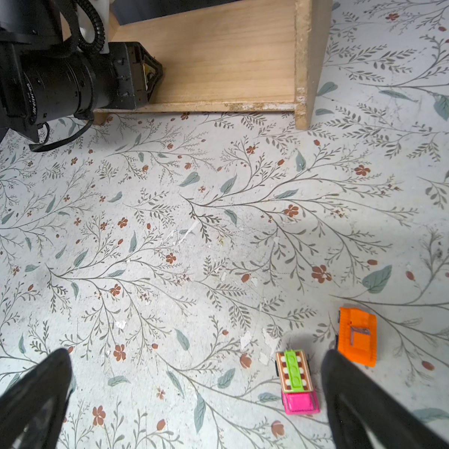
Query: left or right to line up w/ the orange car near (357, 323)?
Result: right
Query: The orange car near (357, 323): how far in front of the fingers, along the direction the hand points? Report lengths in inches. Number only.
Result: 3.7
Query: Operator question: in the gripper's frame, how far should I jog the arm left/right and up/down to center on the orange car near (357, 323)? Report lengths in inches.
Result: 5.6 to the right, 3.5 down
